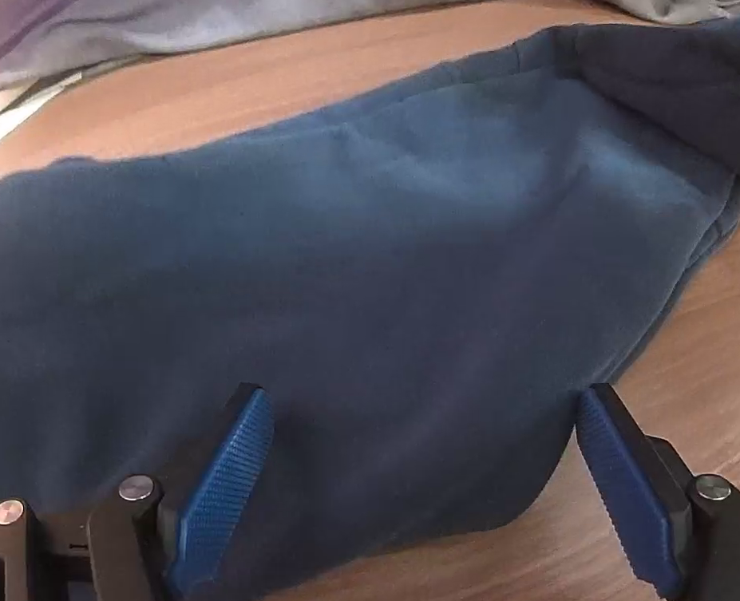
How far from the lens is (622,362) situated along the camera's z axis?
0.413 ft

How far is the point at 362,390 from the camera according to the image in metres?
0.126

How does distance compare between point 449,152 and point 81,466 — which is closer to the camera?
point 81,466

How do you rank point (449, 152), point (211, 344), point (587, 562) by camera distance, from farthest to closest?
point (449, 152) > point (211, 344) > point (587, 562)

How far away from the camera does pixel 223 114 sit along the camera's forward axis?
24.2cm

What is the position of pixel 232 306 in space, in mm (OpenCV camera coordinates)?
(-40, 2, 140)

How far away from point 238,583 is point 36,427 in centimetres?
7.9

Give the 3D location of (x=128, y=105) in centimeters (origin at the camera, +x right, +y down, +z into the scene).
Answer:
(-15.5, -11.6, 26.3)

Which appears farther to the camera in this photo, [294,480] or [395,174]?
[395,174]

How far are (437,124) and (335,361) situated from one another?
0.100 m

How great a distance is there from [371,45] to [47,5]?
22.4 centimetres

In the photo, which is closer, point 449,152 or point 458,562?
point 458,562

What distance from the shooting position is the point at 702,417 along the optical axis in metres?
0.119

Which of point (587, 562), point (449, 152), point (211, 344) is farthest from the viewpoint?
point (449, 152)

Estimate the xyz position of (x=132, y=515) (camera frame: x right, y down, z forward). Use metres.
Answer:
(-0.041, 0.036, 0.070)

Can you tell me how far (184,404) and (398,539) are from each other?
6.8 centimetres

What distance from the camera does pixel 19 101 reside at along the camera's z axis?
27.3cm

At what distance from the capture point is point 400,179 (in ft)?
0.520

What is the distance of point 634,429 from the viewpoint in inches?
3.42

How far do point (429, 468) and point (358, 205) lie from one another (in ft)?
0.268

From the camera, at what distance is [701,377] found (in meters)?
0.126

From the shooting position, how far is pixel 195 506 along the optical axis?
0.246ft

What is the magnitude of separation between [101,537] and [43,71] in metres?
0.334
